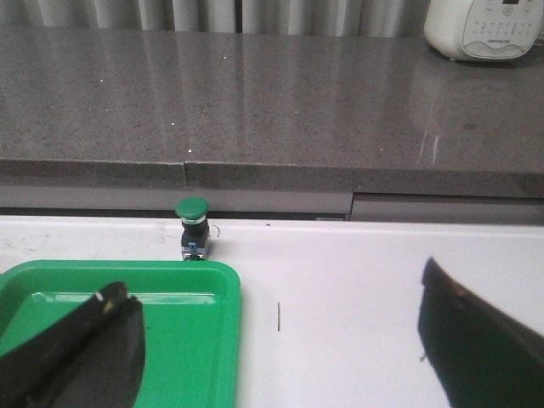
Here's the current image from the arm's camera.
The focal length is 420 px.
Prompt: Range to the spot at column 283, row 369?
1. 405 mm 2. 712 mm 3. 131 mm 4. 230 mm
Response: 1

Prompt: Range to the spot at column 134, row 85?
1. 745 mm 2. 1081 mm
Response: 1

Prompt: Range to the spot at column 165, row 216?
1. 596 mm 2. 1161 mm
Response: 1

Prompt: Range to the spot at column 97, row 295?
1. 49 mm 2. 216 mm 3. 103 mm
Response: 3

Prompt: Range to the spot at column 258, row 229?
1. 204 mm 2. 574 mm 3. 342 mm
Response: 2

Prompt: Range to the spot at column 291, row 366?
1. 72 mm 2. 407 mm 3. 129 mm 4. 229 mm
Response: 2

